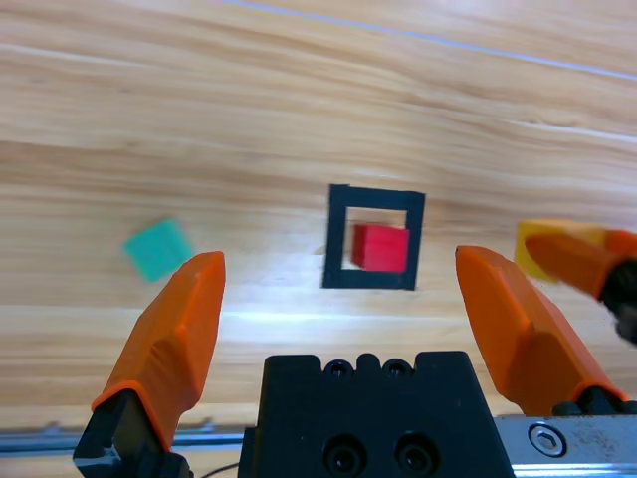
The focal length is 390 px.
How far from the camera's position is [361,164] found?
38.6 centimetres

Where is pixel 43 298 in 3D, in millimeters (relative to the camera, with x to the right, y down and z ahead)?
(-240, 49, 340)

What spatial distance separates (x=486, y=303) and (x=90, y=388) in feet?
1.216

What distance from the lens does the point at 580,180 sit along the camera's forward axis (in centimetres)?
43.9

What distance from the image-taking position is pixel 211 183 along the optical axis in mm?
360

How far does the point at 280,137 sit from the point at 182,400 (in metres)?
0.303

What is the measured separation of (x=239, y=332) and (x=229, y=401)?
0.071 meters

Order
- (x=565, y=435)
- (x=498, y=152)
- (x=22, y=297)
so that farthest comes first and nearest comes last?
(x=498, y=152)
(x=22, y=297)
(x=565, y=435)

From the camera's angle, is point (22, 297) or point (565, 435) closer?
point (565, 435)

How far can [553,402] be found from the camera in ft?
0.291

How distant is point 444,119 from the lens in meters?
0.399

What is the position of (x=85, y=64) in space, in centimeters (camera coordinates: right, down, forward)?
(-19.8, -15.1, 32.9)

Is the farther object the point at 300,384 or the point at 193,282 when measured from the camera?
the point at 193,282

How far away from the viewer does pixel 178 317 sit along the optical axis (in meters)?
0.099

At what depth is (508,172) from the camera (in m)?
0.419

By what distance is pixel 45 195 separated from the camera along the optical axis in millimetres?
333

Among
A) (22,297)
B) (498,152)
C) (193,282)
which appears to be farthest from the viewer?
(498,152)

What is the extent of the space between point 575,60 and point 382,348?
1.232 ft

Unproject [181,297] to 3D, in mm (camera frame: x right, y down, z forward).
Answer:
(-37, 15, 107)

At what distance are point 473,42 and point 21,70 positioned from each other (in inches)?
16.37

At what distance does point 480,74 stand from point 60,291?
45.5cm

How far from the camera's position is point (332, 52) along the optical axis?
0.370 m
